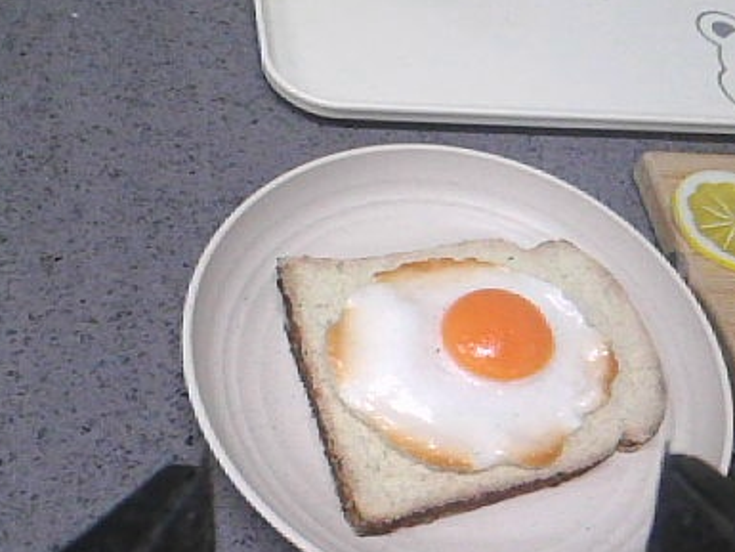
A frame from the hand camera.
- Which sits closer to the camera, the surface at (350, 354) or the surface at (109, 18), in this frame?
- The surface at (350, 354).
- What's the range from the camera to the surface at (94, 434)? Roughly is fine. Spell it out.
- Three hundred twelve millimetres.
- Can you tell how far the surface at (119, 266) is from the camera? Roughly is fine. Spell it out.
- Three hundred fifty-seven millimetres.
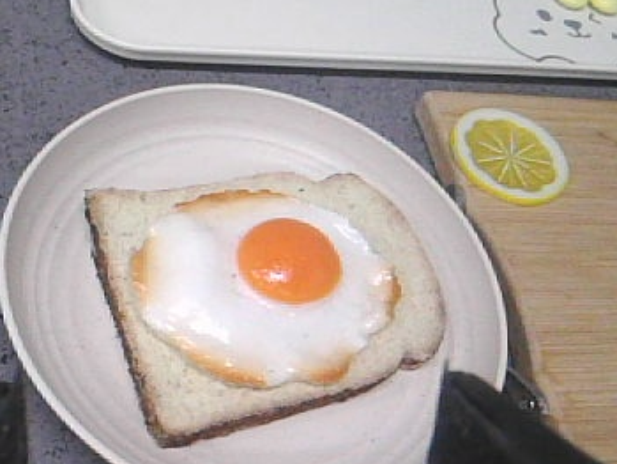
- Which sits closer to the camera, the surface at (589, 344) or the surface at (142, 335), in this frame?
- The surface at (142, 335).
- What's the range from the camera to the surface at (384, 100)? Roughly is fine. Spell it out.
- Four hundred fifty-eight millimetres.
- Can you tell how far the surface at (327, 441) is from the camera? Roughly is fine. Spell it out.
- Three hundred twenty-two millimetres.
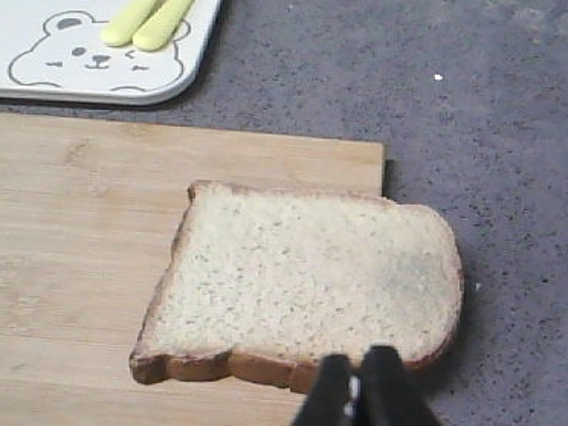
- Which sits closer to the camera, the surface at (103, 107) or the surface at (458, 403), in this frame?
- The surface at (458, 403).
- What's the range from the camera to the surface at (387, 72)? Roughly is fine. Spell it out.
- Five hundred ten millimetres.
- Can you tell how far the surface at (406, 40) is from the camera? Roughly is fine. Spell it out.
- Five hundred thirty-seven millimetres.
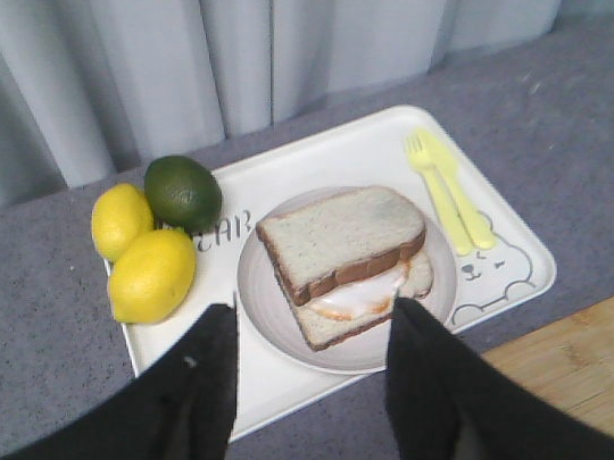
- What's the range from the camera to the surface at (82, 131)? Roughly is fine. Spell it out.
- Five hundred fifty-five millimetres.
- Can you tell how far the surface at (533, 226) is from the camera? Roughly is fine. Spell it out.
- Five hundred fifty millimetres.
